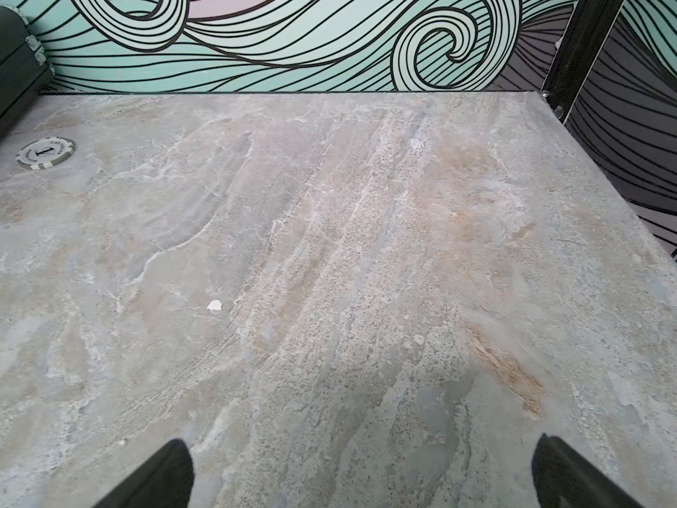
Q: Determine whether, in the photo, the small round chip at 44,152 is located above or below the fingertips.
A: Above
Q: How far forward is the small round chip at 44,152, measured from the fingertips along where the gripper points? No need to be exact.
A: 24 cm
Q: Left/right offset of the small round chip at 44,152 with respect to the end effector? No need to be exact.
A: Left by 26 cm
